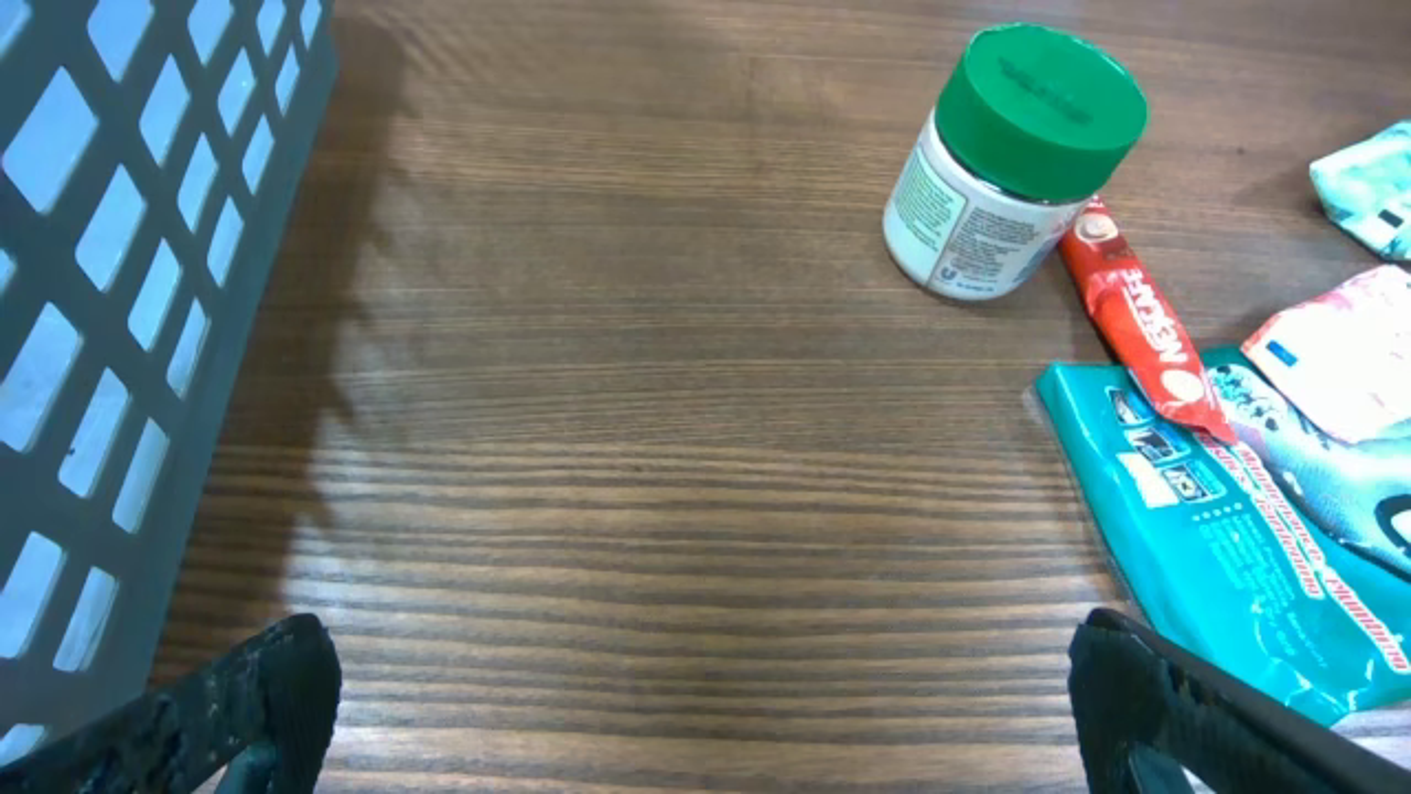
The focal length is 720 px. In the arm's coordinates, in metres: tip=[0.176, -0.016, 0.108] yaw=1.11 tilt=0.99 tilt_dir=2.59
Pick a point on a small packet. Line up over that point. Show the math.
Small packet: at (1330, 351)
Where the gripper would land: (648, 734)
Offset right in the image ~ 0.252 m
Offset up in the image ~ 0.133 m
Image right, in the arm's axes = (cos(yaw), sin(yaw)) = (cos(1.11), sin(1.11)) = (0.445, 0.896)
Image up, in the arm's axes = (-sin(yaw), cos(yaw)) = (-0.896, 0.445)
Move = offset right * image right + offset up * image up = 0.252 * (0.445, 0.896) + 0.133 * (-0.896, 0.445) = (-0.007, 0.285) m
New position = tip + move = (0.176, -0.016) + (-0.007, 0.285) = (0.169, 0.269) m
Distance to move = sqrt((-0.007)**2 + 0.285**2) = 0.285 m
Lined up before moving (within 0.02 m)? 0.285 >= 0.02, so no
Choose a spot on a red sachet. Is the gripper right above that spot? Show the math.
Red sachet: at (1129, 307)
Where the gripper would land: (648, 734)
Offset right in the image ~ 0.186 m
Offset up in the image ~ 0.157 m
Image right, in the arm's axes = (cos(yaw), sin(yaw)) = (cos(1.11), sin(1.11)) = (0.445, 0.896)
Image up, in the arm's axes = (-sin(yaw), cos(yaw)) = (-0.896, 0.445)
Move = offset right * image right + offset up * image up = 0.186 * (0.445, 0.896) + 0.157 * (-0.896, 0.445) = (-0.058, 0.237) m
New position = tip + move = (0.176, -0.016) + (-0.058, 0.237) = (0.118, 0.221) m
Distance to move = sqrt((-0.058)**2 + 0.237**2) = 0.244 m
Lined up (within 0.02 m)? 0.244 >= 0.02, so no
